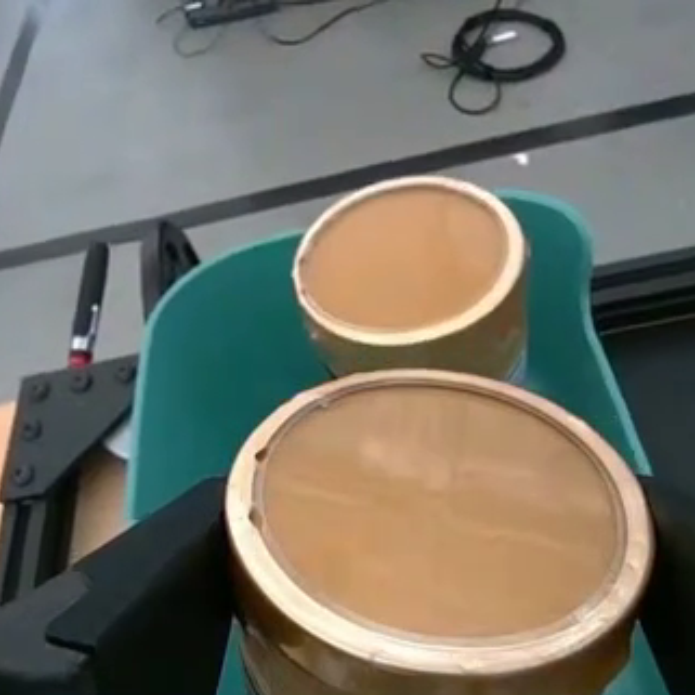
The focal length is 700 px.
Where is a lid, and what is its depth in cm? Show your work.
Location: (315, 693)
Edge pixels: (234, 574), (650, 574)
Apparent size = 650 - 234 = 416 px
Physical size ≈ 5.0 cm
Distance from the camera = focal length * physical size / apparent size = 700 * 5.0 / 416 = 8.4 cm
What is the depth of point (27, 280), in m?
1.73
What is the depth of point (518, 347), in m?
0.18
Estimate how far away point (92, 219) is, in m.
1.80
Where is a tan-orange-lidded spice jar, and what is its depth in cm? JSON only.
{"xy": [434, 520], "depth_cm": 9.2}
